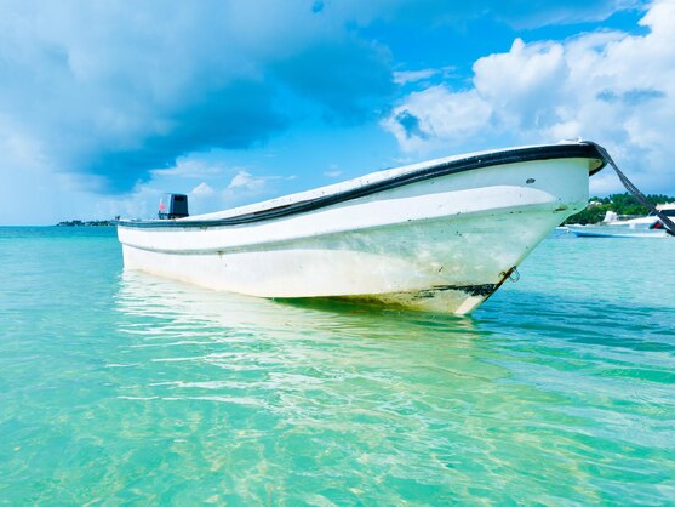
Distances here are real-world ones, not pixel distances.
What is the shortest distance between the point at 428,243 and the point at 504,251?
817 millimetres

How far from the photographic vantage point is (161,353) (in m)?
3.93

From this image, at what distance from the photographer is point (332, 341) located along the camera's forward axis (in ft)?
14.4

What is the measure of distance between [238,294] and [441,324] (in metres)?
3.35

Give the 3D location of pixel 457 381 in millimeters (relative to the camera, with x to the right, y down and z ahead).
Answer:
(884, 946, 3239)

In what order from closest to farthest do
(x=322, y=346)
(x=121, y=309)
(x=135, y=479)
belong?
1. (x=135, y=479)
2. (x=322, y=346)
3. (x=121, y=309)

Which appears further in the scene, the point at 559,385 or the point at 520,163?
the point at 520,163

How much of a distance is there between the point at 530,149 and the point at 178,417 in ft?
12.6

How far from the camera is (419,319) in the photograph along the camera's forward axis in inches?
211

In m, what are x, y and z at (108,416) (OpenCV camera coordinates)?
(-1.39, 0.99, 2.59)

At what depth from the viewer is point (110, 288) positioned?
8.53 m

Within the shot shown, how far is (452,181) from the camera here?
4.55m

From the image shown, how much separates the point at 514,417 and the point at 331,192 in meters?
3.39

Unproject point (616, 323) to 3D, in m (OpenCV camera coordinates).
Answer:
(3.45, 0.87, 5.51)

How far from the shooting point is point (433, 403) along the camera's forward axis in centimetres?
282

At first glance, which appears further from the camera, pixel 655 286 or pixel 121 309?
pixel 655 286

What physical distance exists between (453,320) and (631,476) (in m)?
3.37

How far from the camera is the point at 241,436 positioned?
2.36 meters

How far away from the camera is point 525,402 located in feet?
9.35

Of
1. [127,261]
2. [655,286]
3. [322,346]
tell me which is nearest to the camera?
[322,346]

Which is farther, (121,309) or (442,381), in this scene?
(121,309)

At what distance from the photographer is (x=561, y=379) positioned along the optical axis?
3334mm

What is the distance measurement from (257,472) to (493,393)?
175cm
